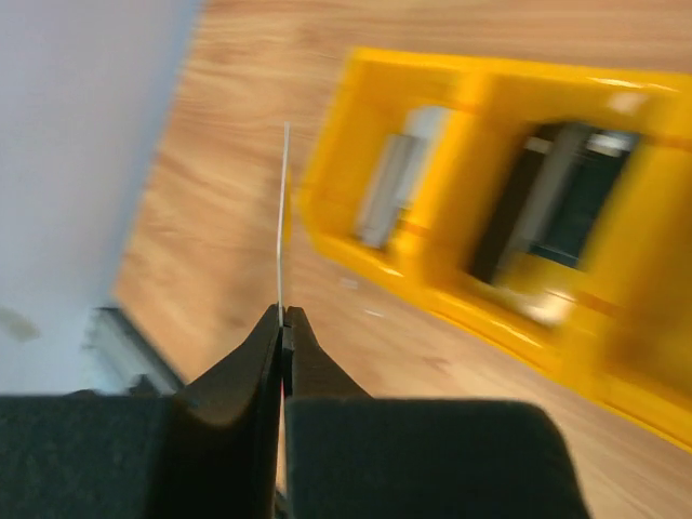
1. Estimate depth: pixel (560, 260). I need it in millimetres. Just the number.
319
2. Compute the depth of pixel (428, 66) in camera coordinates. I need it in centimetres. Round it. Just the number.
34
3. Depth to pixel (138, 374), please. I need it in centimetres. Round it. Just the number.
68
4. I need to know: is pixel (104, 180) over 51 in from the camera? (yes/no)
No.
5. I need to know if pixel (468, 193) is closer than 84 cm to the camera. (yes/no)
Yes.
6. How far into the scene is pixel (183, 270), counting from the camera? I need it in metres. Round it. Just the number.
0.65
